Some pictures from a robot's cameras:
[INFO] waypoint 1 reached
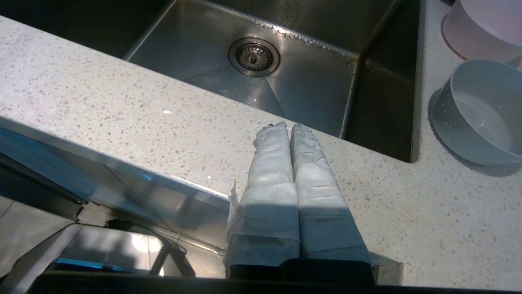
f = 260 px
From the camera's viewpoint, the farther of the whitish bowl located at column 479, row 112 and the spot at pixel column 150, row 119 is the whitish bowl located at column 479, row 112.
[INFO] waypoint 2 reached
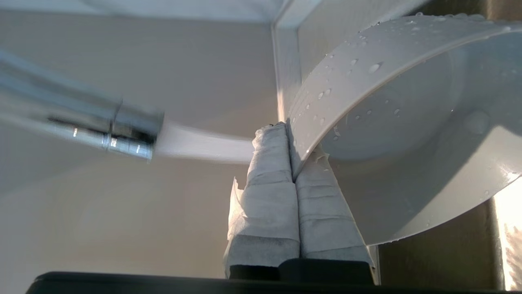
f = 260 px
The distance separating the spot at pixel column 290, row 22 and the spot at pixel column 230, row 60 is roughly 5.1 inches.
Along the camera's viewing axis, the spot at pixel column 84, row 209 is 16.0 inches out.
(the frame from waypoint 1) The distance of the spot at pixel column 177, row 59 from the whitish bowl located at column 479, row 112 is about 21.8 inches.
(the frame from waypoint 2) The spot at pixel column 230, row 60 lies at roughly 18.8 inches from the camera.
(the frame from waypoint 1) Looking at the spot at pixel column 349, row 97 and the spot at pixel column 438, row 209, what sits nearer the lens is the spot at pixel column 438, row 209.
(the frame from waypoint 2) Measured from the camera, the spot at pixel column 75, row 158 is 15.9 inches away.
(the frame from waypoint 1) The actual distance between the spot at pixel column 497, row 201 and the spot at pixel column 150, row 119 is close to 13.9 inches.
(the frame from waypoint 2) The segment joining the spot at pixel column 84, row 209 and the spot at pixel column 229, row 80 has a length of 12.5 inches.
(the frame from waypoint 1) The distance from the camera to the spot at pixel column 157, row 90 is 10.6 inches.
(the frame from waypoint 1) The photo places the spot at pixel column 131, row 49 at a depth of 22.4 inches.
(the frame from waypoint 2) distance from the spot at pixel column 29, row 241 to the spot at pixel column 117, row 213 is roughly 4.8 inches
